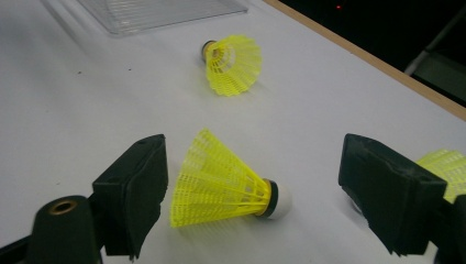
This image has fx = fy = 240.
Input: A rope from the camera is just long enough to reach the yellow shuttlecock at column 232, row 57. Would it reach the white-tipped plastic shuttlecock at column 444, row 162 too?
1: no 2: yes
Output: 2
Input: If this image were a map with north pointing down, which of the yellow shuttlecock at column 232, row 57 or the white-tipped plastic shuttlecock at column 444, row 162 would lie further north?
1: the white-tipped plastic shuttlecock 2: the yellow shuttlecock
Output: 1
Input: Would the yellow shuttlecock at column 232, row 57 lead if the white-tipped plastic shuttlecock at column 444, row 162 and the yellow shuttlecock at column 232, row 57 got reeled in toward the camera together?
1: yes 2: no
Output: 2
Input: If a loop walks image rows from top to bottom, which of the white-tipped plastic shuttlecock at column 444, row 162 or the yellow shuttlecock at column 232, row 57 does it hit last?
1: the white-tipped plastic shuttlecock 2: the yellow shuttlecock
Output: 1
